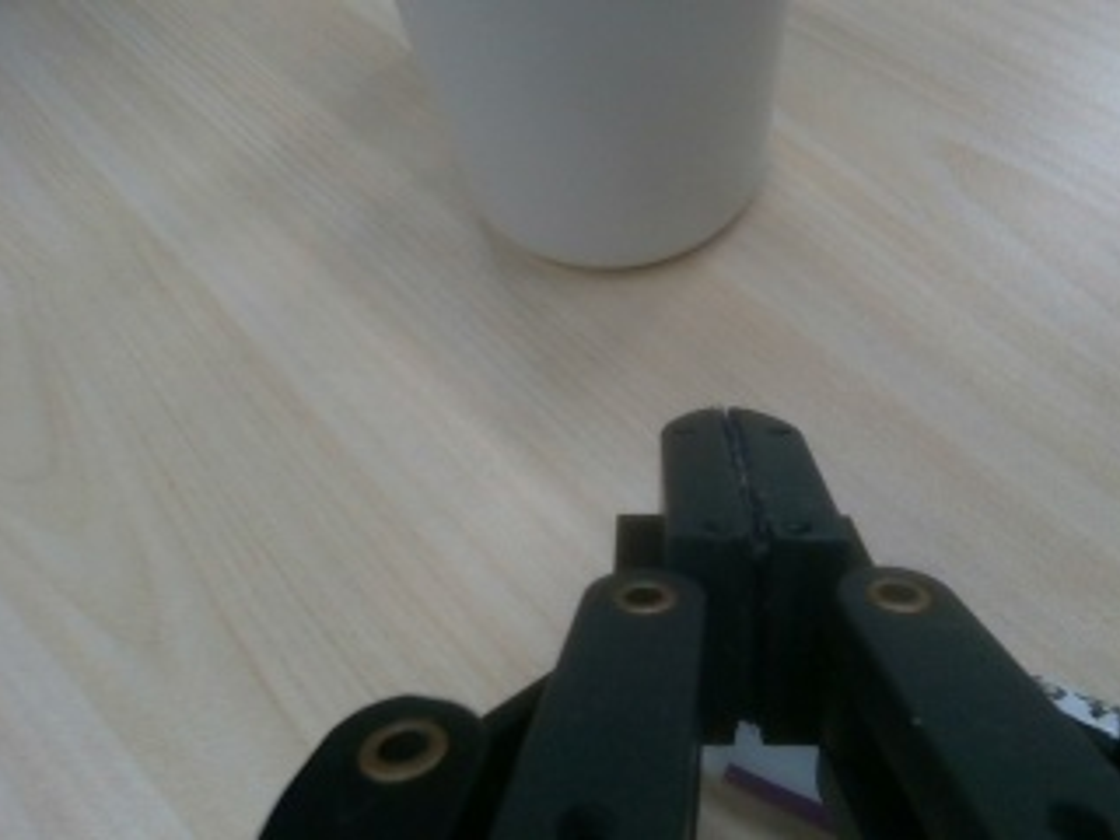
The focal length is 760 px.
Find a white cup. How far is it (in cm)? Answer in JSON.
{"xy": [600, 96], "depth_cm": 12.1}
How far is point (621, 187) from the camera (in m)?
0.141
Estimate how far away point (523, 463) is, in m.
0.146
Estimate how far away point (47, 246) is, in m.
0.176
